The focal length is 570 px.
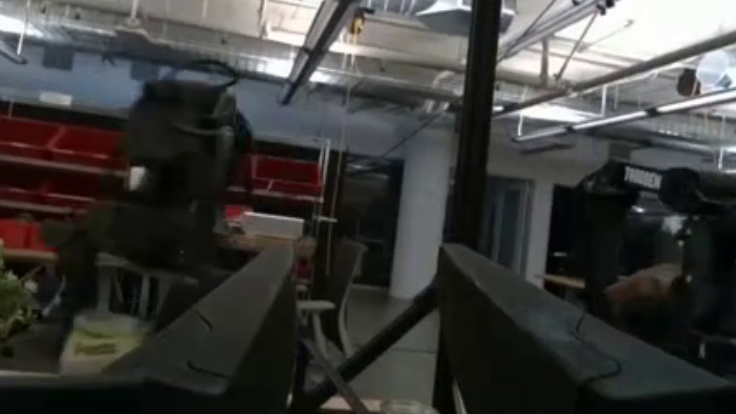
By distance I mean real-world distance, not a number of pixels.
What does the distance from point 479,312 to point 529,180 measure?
5.64m

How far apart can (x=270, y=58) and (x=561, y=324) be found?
5142mm

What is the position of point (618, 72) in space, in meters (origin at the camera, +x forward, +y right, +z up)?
(4.766, 2.075, 1.128)

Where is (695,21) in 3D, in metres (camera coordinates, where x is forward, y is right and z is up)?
(4.116, 2.340, 1.334)

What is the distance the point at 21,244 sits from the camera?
2827 millimetres

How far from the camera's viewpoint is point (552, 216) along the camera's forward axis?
550.6 centimetres

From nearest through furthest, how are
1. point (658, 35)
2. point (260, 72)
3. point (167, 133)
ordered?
point (167, 133) < point (658, 35) < point (260, 72)

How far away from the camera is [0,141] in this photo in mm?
3328

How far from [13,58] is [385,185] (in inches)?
134.84

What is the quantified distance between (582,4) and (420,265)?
2.48 m

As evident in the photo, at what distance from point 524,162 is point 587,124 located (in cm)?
67.7

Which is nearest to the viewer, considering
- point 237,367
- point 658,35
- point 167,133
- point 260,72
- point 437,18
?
point 237,367

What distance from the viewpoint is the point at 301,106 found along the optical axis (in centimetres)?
510.1

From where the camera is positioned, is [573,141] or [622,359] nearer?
[622,359]

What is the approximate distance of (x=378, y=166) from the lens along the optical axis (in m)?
5.14

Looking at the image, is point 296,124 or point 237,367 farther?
point 296,124

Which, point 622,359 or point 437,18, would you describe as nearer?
point 622,359

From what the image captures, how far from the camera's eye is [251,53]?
488.5 centimetres

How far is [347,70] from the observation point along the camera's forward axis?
16.841 ft

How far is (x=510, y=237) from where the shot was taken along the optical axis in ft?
17.80

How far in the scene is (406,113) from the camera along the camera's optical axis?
5315 millimetres

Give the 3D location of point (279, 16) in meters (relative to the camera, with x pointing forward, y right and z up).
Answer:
(4.585, -0.743, 1.594)

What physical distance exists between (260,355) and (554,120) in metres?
5.81
